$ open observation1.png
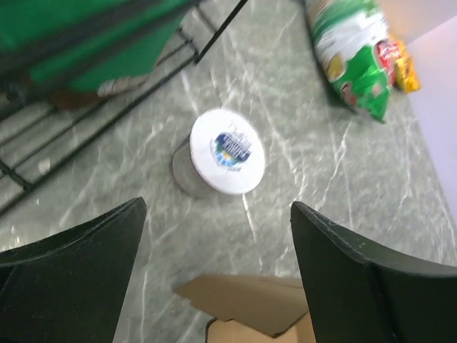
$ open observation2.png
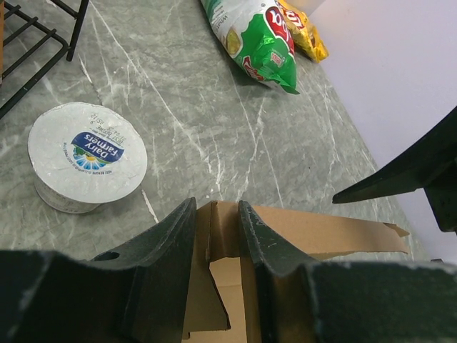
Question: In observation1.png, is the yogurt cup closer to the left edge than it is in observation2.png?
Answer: no

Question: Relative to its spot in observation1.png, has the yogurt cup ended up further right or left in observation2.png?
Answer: left

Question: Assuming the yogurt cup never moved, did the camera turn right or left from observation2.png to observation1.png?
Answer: left

